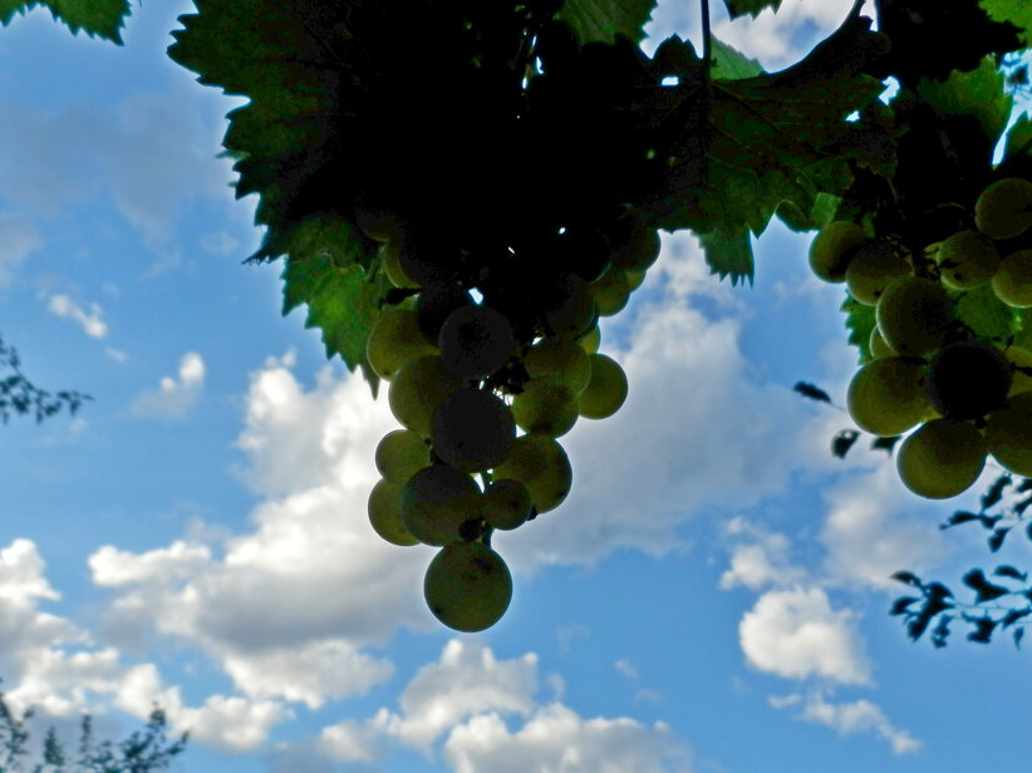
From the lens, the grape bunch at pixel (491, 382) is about twenty-nine centimetres away.
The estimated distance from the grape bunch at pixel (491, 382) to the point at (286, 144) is six centimetres.
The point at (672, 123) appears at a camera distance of twenty-eight centimetres.
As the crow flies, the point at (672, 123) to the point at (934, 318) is seven centimetres.
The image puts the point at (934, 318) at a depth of thirty centimetres.
